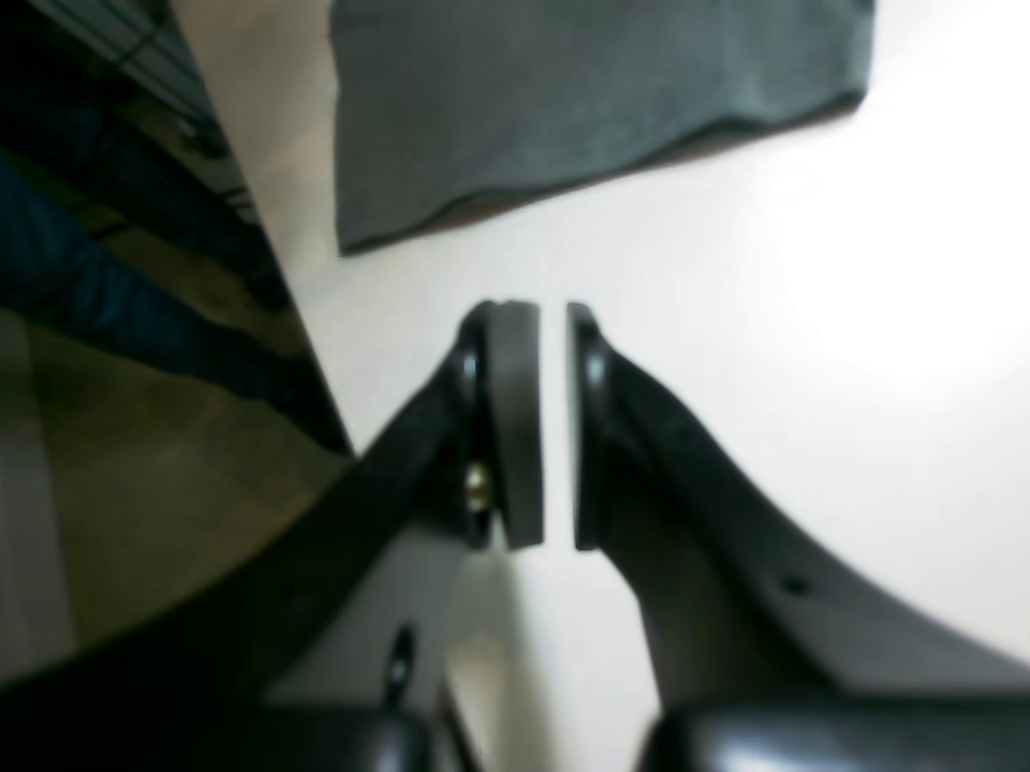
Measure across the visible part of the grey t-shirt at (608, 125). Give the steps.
Real size ≈ 15.7 cm
Opposite edges: (338, 125), (786, 125)
Size in pixels = 786 - 338 = 448 px
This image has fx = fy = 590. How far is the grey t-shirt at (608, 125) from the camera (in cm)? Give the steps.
Depth = focal length × real size / size in pixels = 590 × 15.7 / 448 = 20.7 cm
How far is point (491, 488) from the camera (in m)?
0.103
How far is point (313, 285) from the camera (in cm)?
20.9
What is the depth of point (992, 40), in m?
0.160
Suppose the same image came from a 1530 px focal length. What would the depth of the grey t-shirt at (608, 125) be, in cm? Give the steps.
Depth = focal length × real size / size in pixels = 1530 × 15.7 / 448 = 53.6 cm
